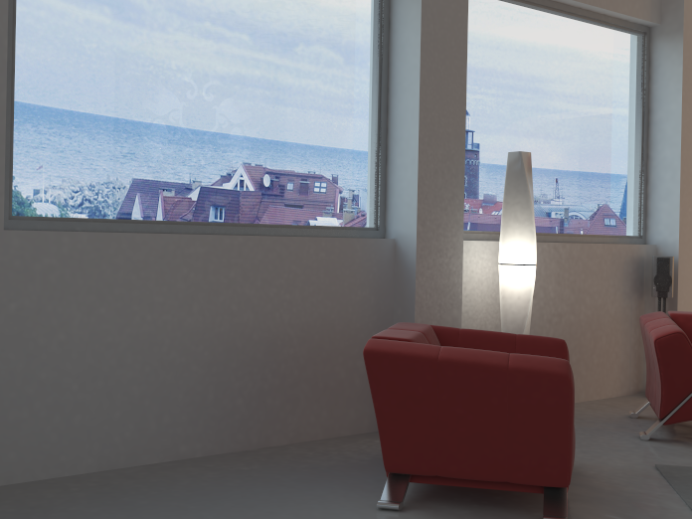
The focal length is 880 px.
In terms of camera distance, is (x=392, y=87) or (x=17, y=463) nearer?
(x=17, y=463)

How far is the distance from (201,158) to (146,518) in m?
2.00

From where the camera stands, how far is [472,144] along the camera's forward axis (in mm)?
6124

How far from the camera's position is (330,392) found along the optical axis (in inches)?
208

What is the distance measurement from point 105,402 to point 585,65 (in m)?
4.48

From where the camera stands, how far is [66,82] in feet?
14.4

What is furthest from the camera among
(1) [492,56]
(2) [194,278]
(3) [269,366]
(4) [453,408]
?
(1) [492,56]

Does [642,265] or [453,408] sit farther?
[642,265]

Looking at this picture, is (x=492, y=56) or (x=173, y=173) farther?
(x=492, y=56)

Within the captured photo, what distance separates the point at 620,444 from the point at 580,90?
9.32 ft

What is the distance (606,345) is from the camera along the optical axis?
6885 millimetres

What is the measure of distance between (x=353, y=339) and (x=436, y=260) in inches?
28.3

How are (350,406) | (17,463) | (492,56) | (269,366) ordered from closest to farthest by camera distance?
(17,463), (269,366), (350,406), (492,56)

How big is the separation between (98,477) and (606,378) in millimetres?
4140

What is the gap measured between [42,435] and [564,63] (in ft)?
15.1

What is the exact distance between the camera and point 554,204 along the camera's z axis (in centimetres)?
666

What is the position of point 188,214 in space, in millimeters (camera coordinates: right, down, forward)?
(-865, -248, 4823)

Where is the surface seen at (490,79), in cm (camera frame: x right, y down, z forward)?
(102, -127, 621)

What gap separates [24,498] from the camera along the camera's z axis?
13.0 feet

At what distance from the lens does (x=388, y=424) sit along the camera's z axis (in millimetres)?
4009

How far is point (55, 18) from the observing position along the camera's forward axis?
4.34 meters

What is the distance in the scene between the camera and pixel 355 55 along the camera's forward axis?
548 cm

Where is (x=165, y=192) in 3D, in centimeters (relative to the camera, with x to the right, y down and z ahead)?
(-97, -36, 474)
